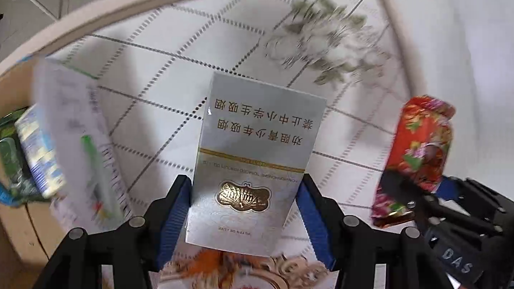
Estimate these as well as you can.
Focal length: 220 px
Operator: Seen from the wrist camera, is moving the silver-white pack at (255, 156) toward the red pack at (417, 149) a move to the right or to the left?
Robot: Right
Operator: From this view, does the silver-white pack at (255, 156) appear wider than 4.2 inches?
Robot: No
